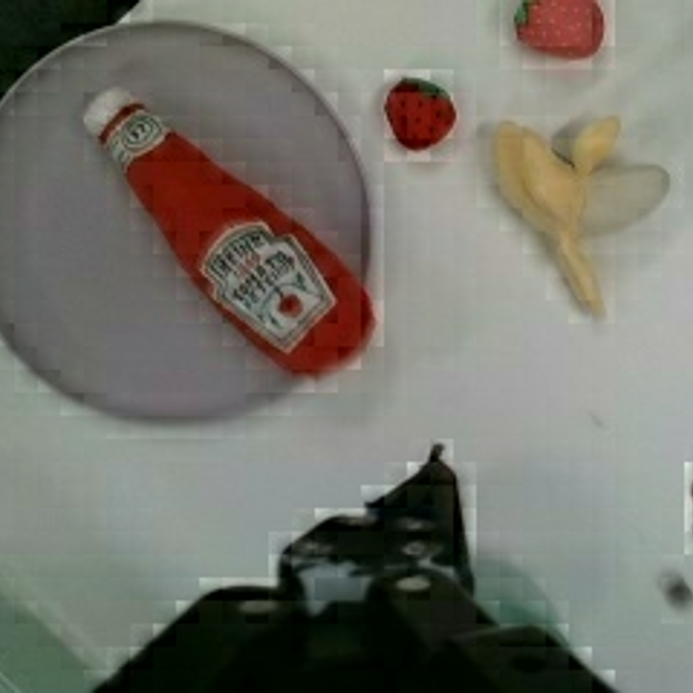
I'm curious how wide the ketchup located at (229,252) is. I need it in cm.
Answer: Looks like 5.6cm.
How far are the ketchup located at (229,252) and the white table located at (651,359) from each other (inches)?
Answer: It's about 10.5in.
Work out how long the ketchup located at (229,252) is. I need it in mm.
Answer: around 204mm
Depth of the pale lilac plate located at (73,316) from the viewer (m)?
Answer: I'd estimate 0.523m.
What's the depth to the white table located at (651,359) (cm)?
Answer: About 55.8cm.
